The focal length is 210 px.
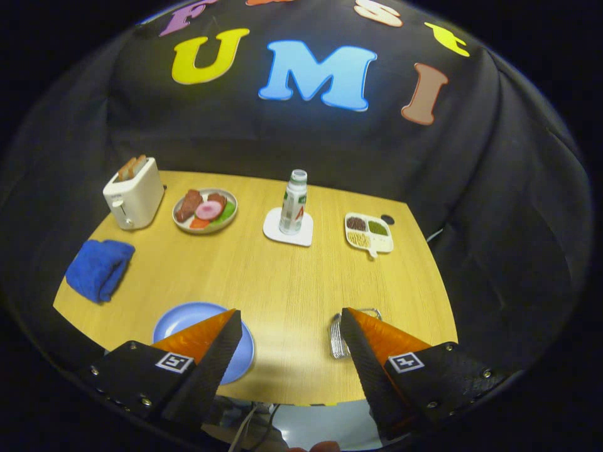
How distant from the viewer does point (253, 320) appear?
373 millimetres

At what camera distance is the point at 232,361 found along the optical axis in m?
0.288

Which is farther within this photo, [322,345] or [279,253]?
[279,253]

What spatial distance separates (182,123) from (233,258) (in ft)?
2.102

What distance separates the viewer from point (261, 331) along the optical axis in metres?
0.356

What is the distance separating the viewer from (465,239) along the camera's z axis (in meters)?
0.602

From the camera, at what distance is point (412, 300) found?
454mm

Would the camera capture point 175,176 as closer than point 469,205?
No

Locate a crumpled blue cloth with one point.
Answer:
(98, 269)

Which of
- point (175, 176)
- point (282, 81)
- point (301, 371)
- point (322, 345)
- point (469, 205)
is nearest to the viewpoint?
point (301, 371)

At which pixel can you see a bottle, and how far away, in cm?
[294,202], 48.6 cm

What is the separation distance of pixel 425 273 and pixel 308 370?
454 millimetres

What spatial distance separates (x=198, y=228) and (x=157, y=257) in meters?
0.153

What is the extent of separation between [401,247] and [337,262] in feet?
0.795

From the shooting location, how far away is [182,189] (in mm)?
692

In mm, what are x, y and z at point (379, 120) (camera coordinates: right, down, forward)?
(254, -395, 554)

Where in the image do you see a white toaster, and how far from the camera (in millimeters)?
[134, 194], 419 millimeters

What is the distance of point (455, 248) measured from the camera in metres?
0.644

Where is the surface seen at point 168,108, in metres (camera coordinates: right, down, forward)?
(-0.518, -0.545, 0.549)

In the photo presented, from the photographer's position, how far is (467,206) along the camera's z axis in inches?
24.13

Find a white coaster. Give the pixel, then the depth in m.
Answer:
(296,238), 0.565 m
